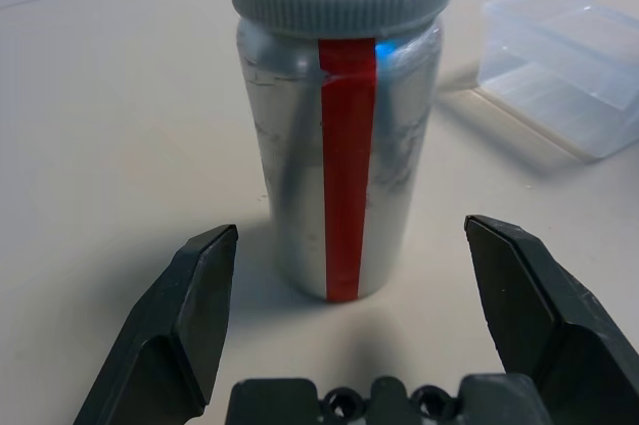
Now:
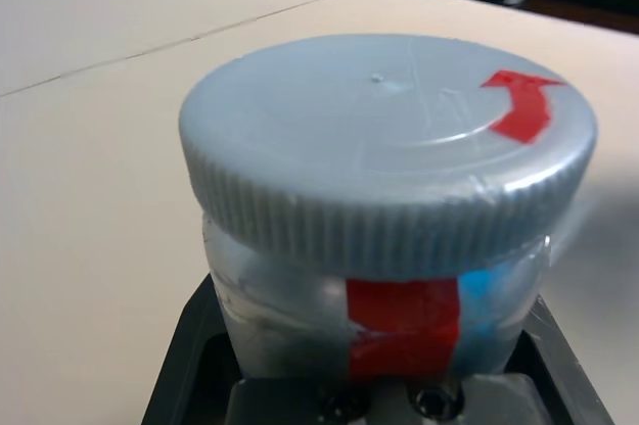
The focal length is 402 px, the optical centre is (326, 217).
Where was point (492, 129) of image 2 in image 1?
out of view
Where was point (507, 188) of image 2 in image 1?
moved
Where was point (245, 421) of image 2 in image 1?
on the gripper
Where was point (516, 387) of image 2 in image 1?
on the gripper
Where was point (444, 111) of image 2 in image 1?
out of view
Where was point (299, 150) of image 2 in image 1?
out of view
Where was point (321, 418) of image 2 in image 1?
on the gripper
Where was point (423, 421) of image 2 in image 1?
on the gripper
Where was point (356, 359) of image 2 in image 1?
moved
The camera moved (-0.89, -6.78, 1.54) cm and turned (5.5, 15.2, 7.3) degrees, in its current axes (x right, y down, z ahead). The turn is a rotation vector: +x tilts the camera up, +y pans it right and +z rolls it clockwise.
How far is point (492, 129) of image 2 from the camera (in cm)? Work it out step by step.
Match in image 1: out of view, so can't triangulate
Estimated depth: about 5.9 cm
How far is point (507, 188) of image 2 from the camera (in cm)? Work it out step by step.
Match in image 1: it moved, so can't triangulate
Estimated depth: about 5.1 cm
